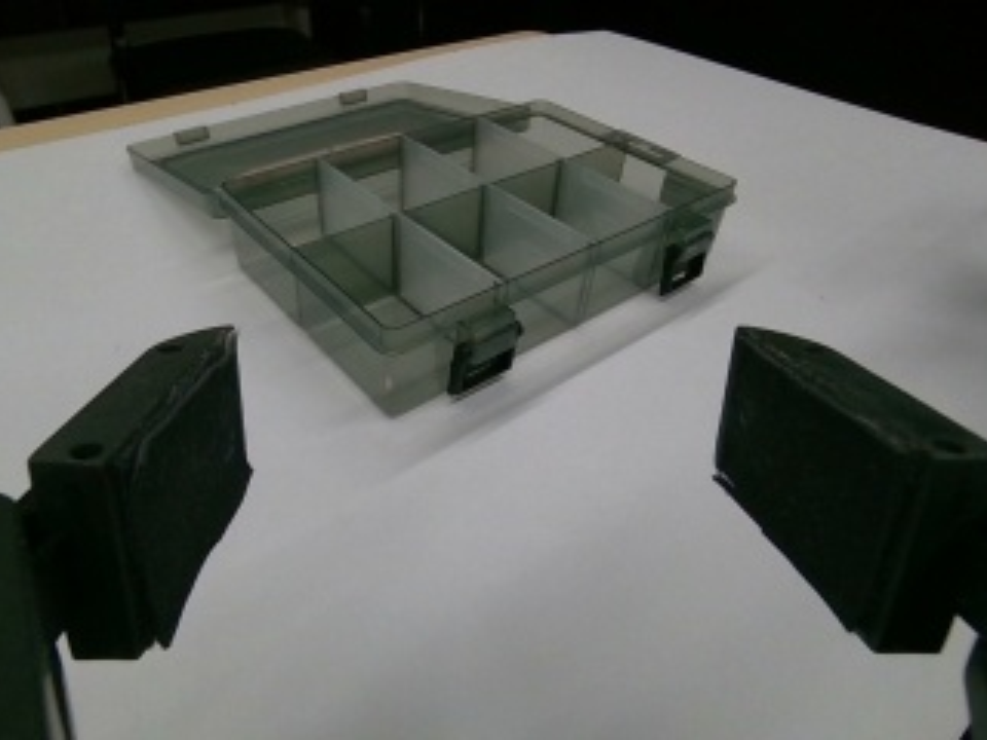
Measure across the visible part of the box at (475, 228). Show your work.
Physical span ≈ 21.7 cm
Opposite edges: (257, 279), (720, 173)
Apparent span = √((720 − 257)² + (279 − 173)²) = 475 px
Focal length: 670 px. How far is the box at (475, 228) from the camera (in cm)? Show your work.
Depth = focal length × physical span ÷ apparent span = 670 × 21.7 ÷ 475 = 30.6 cm
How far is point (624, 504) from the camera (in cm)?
21.5
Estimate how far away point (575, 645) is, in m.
0.178
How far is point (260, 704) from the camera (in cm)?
16.3
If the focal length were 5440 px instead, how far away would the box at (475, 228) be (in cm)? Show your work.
Depth = focal length × physical span ÷ apparent span = 5440 × 21.7 ÷ 475 = 248.5 cm
